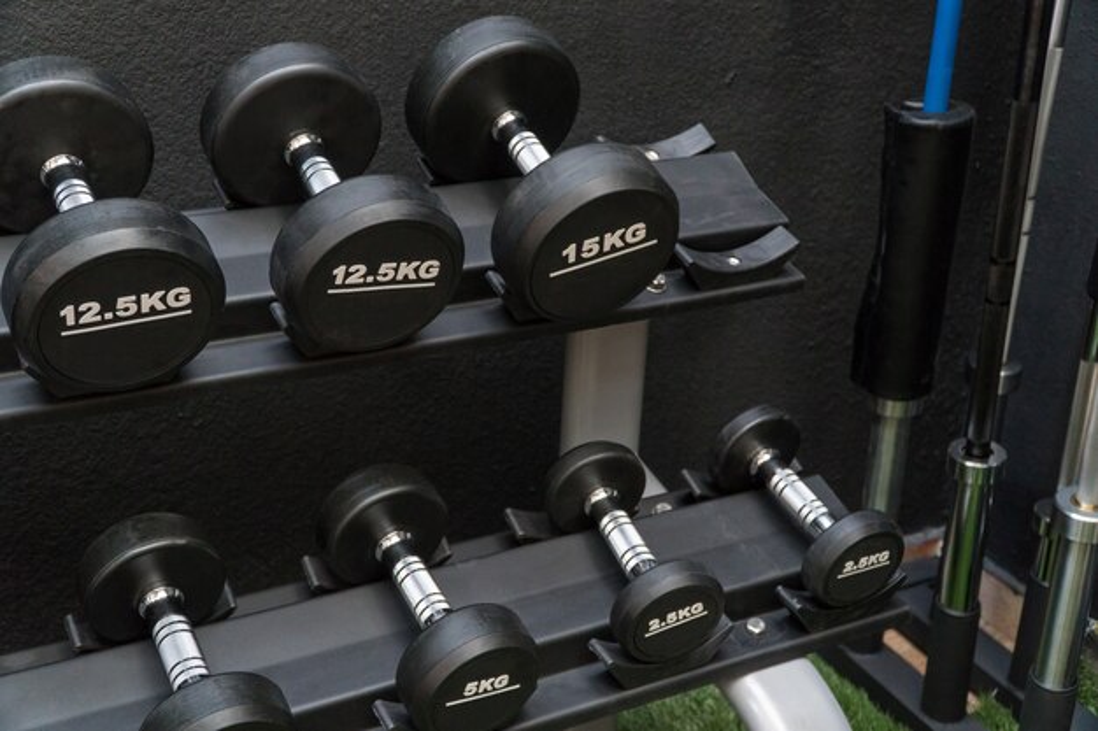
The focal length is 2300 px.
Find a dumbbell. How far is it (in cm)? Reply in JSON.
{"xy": [342, 220], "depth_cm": 187.5}
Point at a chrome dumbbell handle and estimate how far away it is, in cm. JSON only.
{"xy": [172, 637], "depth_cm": 198.6}
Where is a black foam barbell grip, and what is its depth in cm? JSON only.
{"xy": [911, 249], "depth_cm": 237.3}
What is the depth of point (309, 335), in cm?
191.3
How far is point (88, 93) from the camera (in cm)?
195.1
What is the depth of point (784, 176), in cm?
263.1
